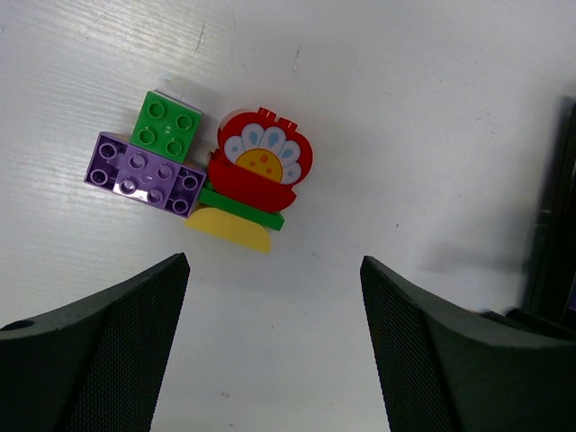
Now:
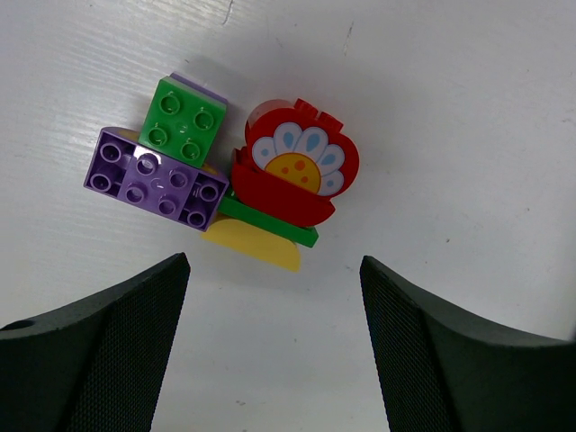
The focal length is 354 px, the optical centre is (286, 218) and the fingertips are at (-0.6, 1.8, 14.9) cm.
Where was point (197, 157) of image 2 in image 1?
[179, 153]
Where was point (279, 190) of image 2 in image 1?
[248, 180]
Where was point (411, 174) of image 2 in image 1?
[358, 166]
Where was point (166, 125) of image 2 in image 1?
[154, 127]
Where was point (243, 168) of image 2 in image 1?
[217, 163]
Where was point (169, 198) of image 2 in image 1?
[157, 188]
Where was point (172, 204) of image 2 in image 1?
[159, 194]
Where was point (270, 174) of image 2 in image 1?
[240, 167]
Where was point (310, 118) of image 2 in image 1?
[270, 120]
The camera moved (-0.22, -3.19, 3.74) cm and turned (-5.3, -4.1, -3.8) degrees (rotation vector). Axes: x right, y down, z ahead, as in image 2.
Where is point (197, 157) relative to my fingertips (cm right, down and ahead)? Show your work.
In image 1: (179, 153)
Lens distortion: small
With the camera's turn undone = (179, 153) rotated by (5.3, 4.1, 3.8) degrees = (210, 114)
Shift in y = 114 − 157 = -43 px
Pixels from centre = 114 − 218 = -104 px
Depth = (focal length × move down − pixels from centre × move ahead) ÷ shift = (354 × (-3.19) − (-104) × 3.74) ÷ (-43) = (-1129.26 − (-388.96)) ÷ (-43) = -740.3 ÷ (-43) = 17.2 cm
Right of the camera = (x − centre x) × depth ÷ focal length = (197 − 286) × 17.2 ÷ 354 = -4.3 cm
Down from the camera = (y − centre y) × depth ÷ focal length = (157 − 218) × 17.2 ÷ 354 = -3.0 cm
From the fingertips = (right, down, depth) − fingertips = (-4.3, -3.0, 17.2) − (-0.6, 1.8, 14.9) = (-3.7, -4.8, 2.3) cm
Would the fingertips close on that exact spot? no
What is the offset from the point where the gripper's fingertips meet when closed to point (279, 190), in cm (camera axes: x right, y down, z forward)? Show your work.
In image 1: (248, 180)
Lens distortion: small
With the camera's turn undone = (248, 180) rotated by (5.3, 4.1, 3.8) degrees = (277, 145)
Shift in y = 145 − 190 = -45 px
Pixels from centre = 145 − 218 = -73 px
Depth = (focal length × move down − pixels from centre × move ahead) ÷ shift = (354 × (-3.19) − (-73) × 3.74) ÷ (-45) = (-1129.26 − (-273.02)) ÷ (-45) = -856.24 ÷ (-45) = 19.0 cm
Right of the camera = (x − centre x) × depth ÷ focal length = (279 − 286) × 19.0 ÷ 354 = -0.4 cm
Down from the camera = (y − centre y) × depth ÷ focal length = (190 − 218) × 19.0 ÷ 354 = -1.5 cm
From the fingertips = (right, down, depth) − fingertips = (-0.4, -1.5, 19.0) − (-0.6, 1.8, 14.9) = (0.2, -3.3, 4.1) cm
Would the fingertips close on that exact spot? no
